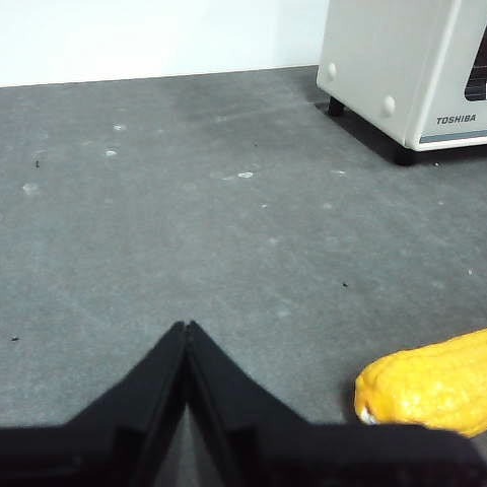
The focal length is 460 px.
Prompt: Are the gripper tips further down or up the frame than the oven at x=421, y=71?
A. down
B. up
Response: A.

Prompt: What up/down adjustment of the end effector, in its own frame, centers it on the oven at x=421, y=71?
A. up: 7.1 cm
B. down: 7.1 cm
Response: A.

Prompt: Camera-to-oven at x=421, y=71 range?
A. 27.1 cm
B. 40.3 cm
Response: B.

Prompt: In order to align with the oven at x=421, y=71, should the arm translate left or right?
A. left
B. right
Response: B.

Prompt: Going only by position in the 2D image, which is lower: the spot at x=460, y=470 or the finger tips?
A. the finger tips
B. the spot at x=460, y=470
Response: B.

